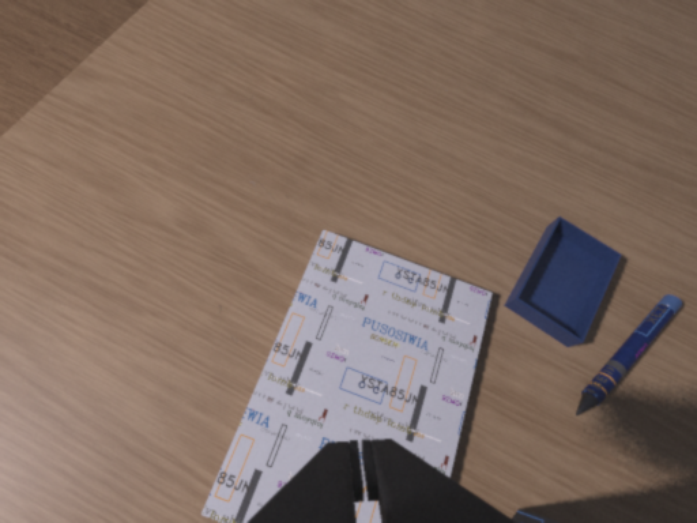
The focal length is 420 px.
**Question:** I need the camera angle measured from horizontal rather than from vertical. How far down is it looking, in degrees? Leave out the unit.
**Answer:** 67

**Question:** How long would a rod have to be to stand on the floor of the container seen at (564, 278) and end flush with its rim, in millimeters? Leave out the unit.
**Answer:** 17

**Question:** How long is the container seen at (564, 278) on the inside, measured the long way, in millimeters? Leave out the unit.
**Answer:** 81

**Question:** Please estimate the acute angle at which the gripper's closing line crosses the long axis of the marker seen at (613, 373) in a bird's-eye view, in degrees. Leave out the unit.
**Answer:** 38

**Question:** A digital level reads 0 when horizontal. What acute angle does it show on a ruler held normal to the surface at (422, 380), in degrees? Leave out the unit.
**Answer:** 90

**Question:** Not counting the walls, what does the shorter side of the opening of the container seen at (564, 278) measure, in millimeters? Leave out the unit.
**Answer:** 51

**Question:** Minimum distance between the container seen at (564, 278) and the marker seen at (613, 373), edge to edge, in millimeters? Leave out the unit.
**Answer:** 24

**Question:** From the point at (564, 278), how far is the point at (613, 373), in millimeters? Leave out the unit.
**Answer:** 76

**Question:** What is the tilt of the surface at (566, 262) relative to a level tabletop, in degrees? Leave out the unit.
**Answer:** 0

